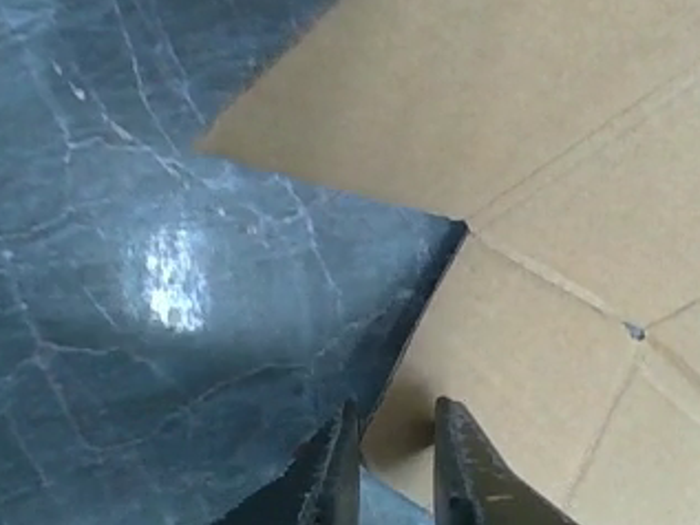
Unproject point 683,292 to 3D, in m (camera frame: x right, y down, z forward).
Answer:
(0.071, 0.006, 0.180)

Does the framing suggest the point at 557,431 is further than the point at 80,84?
Yes

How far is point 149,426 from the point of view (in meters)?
0.14

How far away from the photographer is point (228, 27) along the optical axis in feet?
0.45

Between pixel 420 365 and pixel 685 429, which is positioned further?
pixel 685 429

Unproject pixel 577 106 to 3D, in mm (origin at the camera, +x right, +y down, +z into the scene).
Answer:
(42, -29, 161)

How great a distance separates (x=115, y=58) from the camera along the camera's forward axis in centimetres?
12.8

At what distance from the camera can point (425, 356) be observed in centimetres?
15.7

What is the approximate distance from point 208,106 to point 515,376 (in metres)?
0.08

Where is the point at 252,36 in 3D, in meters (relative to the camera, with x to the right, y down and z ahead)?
(-0.015, -0.035, 0.138)

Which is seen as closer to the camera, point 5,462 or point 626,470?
point 5,462

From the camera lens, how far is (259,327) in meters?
0.14

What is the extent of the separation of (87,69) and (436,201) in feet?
0.20

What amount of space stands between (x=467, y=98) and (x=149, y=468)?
0.08m

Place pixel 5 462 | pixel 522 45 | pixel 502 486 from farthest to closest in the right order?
pixel 522 45, pixel 5 462, pixel 502 486

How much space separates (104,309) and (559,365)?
0.09m

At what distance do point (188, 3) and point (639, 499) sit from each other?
138mm

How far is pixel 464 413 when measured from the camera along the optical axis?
0.440 ft

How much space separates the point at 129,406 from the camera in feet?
0.44

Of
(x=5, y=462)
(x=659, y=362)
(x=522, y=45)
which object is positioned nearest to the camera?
(x=5, y=462)

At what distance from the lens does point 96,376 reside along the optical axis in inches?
5.14

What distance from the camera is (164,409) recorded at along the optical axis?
0.446 feet

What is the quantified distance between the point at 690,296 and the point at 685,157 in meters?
0.03
